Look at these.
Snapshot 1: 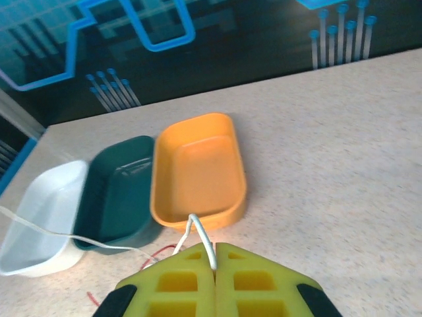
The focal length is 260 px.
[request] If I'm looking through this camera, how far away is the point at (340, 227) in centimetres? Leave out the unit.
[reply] 38.3
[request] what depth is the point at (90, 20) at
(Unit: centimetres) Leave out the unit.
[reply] 59.8
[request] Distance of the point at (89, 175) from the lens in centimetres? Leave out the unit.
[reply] 55.0
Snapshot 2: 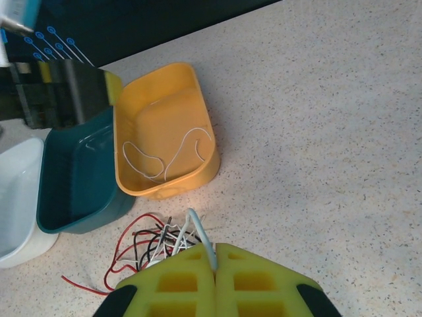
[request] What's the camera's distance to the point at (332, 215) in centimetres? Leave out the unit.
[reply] 32.7
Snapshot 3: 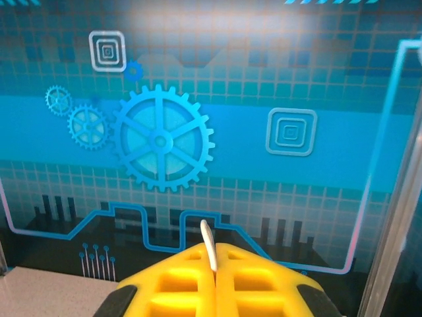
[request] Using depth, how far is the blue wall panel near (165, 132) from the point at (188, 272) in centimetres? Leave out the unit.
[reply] 61.9
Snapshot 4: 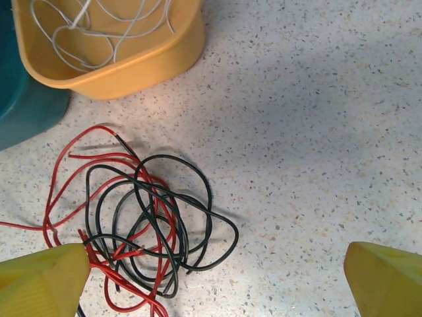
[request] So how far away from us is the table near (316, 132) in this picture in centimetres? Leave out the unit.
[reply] 22.1
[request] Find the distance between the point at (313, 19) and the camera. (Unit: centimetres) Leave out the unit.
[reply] 23.6
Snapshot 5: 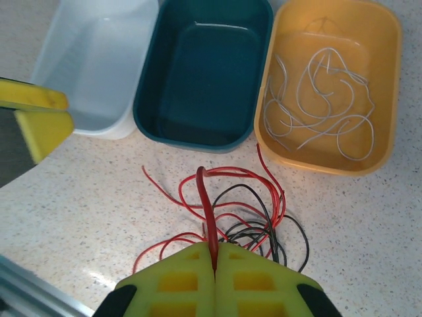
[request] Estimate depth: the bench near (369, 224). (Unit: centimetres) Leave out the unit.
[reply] 33.9
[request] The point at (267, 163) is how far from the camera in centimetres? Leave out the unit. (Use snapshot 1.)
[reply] 49.8
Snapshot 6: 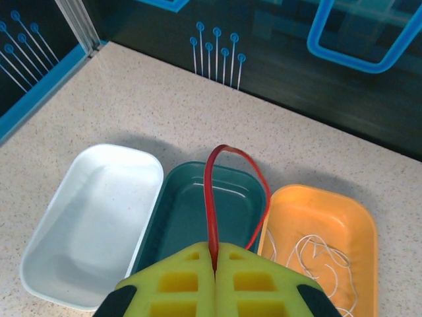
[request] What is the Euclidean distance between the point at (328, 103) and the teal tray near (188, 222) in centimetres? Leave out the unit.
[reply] 34.7
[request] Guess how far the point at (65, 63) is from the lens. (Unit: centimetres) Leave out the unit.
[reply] 65.6
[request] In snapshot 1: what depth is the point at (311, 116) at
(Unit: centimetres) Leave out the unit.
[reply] 53.5
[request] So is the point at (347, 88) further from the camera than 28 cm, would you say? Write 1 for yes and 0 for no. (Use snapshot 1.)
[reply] 1
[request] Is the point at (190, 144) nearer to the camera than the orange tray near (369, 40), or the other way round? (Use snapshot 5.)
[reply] point at (190, 144)
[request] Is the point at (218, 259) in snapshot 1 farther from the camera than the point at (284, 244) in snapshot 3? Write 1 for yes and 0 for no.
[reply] 0
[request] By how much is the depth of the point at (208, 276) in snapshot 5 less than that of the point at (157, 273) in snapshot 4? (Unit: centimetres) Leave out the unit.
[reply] 14.8
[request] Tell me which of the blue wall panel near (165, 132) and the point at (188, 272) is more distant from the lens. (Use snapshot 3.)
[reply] blue wall panel near (165, 132)
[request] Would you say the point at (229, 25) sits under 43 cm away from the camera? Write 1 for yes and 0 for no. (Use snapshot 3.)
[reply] 0
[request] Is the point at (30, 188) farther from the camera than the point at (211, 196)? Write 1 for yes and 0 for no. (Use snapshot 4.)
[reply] 1
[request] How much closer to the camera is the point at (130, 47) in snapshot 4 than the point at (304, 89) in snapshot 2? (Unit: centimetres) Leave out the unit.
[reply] 15.7
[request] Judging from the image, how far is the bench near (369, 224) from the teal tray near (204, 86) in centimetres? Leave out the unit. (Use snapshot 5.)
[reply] 30.6
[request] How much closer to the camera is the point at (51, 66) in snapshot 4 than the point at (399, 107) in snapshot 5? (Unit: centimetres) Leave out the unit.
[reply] 13.6
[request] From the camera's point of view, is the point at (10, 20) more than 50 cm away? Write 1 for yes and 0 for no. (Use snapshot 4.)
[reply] 0
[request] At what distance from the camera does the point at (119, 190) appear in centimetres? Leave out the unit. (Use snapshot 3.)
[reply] 74.8
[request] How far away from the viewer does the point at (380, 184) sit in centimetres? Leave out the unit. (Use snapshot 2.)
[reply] 32.3
